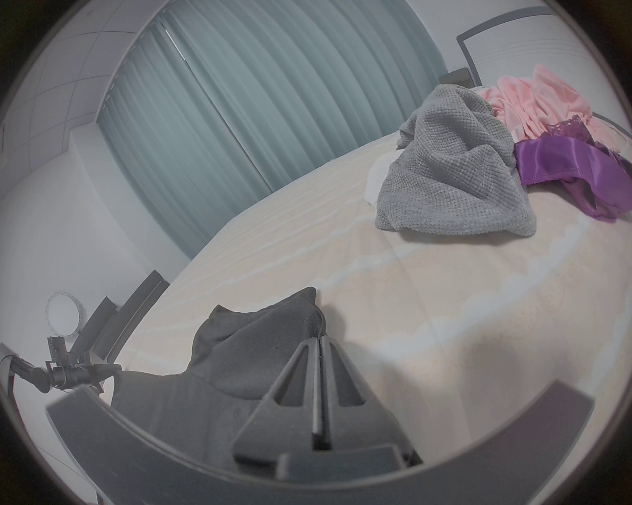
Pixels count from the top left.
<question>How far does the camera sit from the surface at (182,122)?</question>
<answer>The surface at (182,122) sits about 41.4 inches away.</answer>
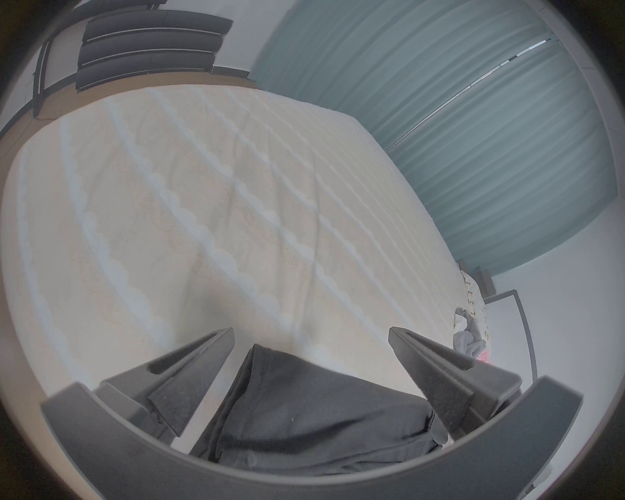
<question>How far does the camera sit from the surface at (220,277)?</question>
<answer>The surface at (220,277) sits about 5.3 inches away.</answer>
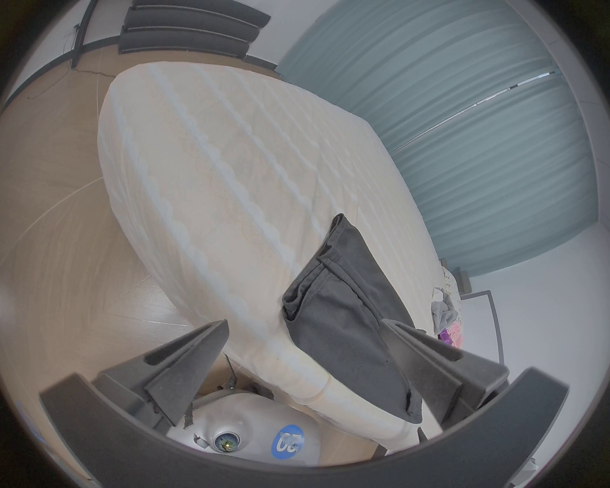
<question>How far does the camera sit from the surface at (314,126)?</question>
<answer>The surface at (314,126) sits about 14.0 inches away.</answer>
